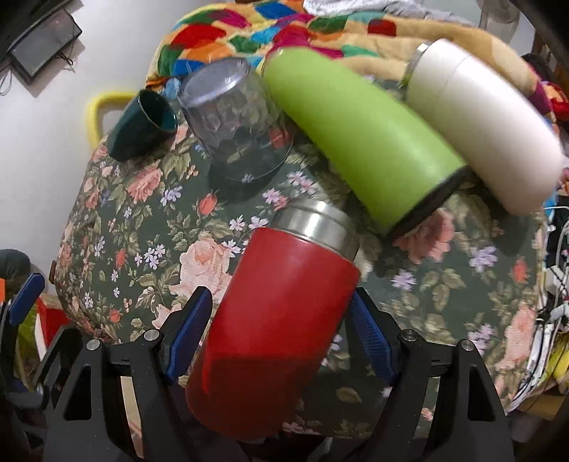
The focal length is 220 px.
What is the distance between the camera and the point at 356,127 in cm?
10.4

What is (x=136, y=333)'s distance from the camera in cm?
16.4

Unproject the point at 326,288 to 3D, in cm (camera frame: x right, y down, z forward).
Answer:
(2.2, 2.3, 9.3)

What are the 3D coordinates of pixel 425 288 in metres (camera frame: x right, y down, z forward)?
(0.098, 0.035, 0.119)

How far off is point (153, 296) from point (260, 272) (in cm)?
13.2

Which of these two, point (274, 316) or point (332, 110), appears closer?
point (274, 316)

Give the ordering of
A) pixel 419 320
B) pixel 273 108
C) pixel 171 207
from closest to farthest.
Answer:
1. pixel 419 320
2. pixel 273 108
3. pixel 171 207

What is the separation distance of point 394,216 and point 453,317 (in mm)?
92

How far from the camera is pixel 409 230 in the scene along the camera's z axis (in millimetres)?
125

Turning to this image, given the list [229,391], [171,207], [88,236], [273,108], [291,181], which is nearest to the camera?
[229,391]

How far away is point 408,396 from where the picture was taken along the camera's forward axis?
0.138 feet

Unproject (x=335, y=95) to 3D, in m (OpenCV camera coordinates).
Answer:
(0.036, -0.086, 0.112)

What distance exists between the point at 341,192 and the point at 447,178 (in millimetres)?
85

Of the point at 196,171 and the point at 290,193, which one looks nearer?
the point at 290,193

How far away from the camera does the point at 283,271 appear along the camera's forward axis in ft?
0.303

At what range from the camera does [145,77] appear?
3.347 feet

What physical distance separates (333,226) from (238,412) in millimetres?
101

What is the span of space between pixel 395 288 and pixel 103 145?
645mm

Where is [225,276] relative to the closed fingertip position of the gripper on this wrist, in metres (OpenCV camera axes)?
(-0.039, -0.006, 0.028)

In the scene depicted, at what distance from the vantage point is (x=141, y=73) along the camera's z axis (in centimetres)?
97.2

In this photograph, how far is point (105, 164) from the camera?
36.0cm

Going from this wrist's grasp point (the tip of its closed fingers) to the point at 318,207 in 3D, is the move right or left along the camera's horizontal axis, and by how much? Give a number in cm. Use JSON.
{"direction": "right", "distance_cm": 1.8}

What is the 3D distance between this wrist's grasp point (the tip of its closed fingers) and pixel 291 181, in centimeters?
8.7

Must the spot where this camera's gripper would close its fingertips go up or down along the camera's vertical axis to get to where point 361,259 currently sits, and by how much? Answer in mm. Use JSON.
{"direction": "up", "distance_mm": 20}

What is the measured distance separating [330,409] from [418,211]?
5.31 inches

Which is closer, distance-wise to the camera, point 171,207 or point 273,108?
point 273,108

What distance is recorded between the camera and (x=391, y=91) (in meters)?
0.170
